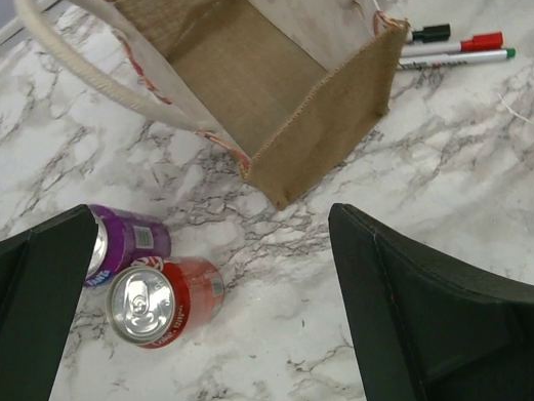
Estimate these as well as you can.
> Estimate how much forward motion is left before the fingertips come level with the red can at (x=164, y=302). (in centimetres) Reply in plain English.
2.4 centimetres along the approach axis.
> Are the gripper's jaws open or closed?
Wide open
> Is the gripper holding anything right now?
No, there is nothing between its jaws.
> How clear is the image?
The scene is evenly lit and easy to make out, though the picture is a little soft.
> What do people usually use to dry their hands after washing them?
A towel
